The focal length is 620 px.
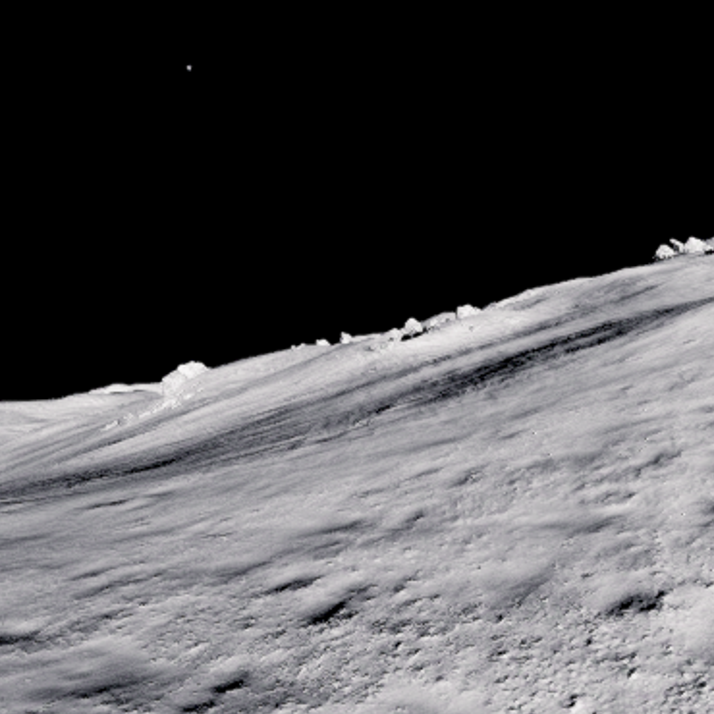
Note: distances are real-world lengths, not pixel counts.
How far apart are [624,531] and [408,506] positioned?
3633mm

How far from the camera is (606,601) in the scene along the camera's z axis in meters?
5.90

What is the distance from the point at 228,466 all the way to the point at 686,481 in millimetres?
13085

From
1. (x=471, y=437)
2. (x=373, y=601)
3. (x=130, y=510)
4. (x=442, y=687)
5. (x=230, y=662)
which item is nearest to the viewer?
(x=442, y=687)

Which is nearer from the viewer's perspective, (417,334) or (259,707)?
(259,707)

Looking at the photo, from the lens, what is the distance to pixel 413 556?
7997 mm

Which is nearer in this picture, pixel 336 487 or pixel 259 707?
pixel 259 707

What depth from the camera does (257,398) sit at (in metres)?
46.8

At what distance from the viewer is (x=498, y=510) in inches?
351

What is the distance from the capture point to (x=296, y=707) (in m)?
5.40

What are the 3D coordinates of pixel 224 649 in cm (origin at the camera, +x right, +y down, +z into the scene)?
(-139, 315, 673)

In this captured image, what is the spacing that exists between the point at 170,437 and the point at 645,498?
36.1 m

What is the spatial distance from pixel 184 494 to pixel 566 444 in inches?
355

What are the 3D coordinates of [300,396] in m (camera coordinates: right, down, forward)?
(-3.68, 2.78, 42.14)

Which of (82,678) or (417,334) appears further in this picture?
(417,334)

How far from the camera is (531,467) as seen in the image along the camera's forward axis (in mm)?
10275

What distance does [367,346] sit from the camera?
2131 inches

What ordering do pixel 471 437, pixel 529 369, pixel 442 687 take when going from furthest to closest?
pixel 529 369, pixel 471 437, pixel 442 687

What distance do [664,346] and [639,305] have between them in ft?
85.3

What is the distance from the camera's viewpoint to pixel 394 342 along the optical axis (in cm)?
4931

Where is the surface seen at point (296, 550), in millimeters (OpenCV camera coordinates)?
(-858, 2877, 9169)

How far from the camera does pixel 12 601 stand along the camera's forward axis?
9.59m

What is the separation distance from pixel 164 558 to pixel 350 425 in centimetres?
1028
